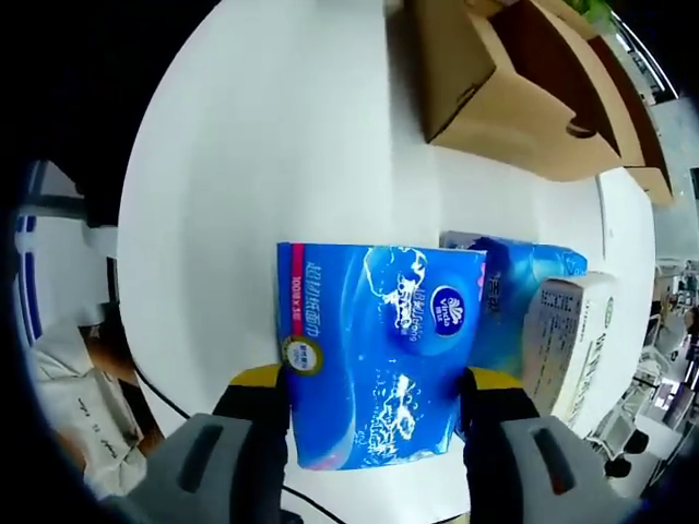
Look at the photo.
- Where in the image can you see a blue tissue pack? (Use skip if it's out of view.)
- (x=378, y=366)
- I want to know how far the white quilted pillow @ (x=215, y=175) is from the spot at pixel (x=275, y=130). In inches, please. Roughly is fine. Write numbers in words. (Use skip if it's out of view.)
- skip
